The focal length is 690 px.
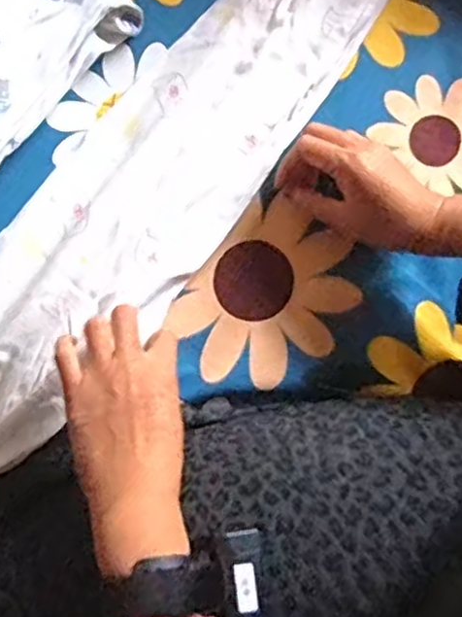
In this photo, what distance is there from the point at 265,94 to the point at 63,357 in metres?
0.26

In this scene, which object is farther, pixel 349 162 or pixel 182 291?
pixel 182 291

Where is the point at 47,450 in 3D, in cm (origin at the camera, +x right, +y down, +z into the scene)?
(-13.9, 10.5, 53.1)

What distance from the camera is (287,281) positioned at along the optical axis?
22.16 inches

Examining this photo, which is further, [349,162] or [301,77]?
[301,77]

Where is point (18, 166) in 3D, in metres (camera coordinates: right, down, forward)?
(-0.170, -0.113, 0.535)

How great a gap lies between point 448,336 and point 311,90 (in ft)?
0.74

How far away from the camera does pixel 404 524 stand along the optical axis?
0.45m

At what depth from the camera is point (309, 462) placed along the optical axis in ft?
1.56

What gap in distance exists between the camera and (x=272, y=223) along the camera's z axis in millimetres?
563

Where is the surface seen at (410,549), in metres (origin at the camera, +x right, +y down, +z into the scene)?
(0.104, 0.139, 0.447)

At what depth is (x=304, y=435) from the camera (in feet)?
1.63

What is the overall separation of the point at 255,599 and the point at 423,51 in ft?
1.44

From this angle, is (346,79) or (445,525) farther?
(346,79)

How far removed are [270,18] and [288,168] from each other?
0.14 m

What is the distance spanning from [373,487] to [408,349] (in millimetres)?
142

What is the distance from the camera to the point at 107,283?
21.07 inches

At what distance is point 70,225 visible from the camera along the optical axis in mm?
536

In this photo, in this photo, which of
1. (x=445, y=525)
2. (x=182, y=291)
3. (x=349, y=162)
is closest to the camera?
(x=445, y=525)

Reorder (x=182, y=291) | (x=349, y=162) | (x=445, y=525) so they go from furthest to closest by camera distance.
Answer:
(x=182, y=291) → (x=349, y=162) → (x=445, y=525)

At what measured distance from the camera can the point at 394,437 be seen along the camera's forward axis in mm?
486

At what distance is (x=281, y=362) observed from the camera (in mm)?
558

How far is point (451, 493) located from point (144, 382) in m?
0.20
